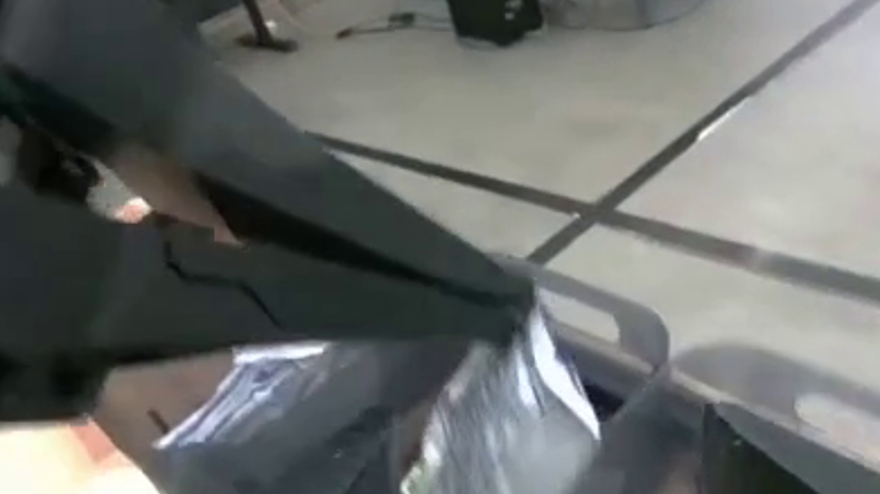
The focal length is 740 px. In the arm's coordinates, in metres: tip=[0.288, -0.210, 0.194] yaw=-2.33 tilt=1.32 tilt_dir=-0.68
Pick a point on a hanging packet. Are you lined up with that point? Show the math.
Hanging packet: at (486, 447)
Spot straight below the gripper: (570, 441)
Gap right in the picture ≈ -0.011 m
Gap up in the picture ≈ -0.004 m
Picture right, in the arm's axes = (cos(yaw), sin(yaw)) = (cos(-2.33), sin(-2.33)) = (-0.688, -0.725)
Picture up, in the arm's axes = (-sin(yaw), cos(yaw)) = (0.725, -0.688)
Move = gap right · picture right + gap up · picture up = -0.011 · (-0.688, -0.725) + (-0.004) · (0.725, -0.688) = (0.005, 0.011) m
New position = tip + move = (0.288, -0.210) + (0.005, 0.011) = (0.293, -0.199) m
Length of the move = √(0.005² + 0.011²) = 0.012 m
Lined up (within 0.02 m)? 0.012 < 0.02, so yes
